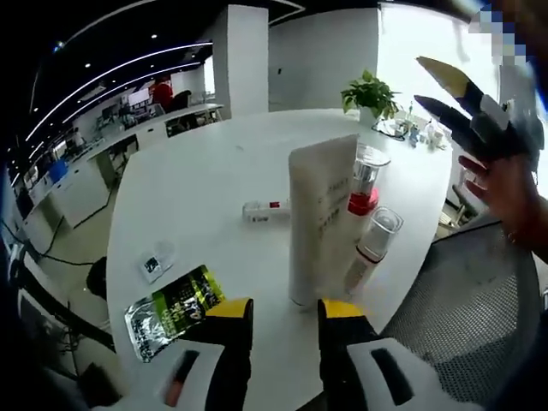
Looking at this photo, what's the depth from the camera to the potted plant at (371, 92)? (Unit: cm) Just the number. 79.8
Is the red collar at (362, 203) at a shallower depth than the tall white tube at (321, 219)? No
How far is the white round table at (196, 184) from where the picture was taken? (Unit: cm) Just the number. 40.4
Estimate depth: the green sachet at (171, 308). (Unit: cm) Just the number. 18.0
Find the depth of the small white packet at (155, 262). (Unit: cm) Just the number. 23.2
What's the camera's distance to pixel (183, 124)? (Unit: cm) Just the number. 287.2
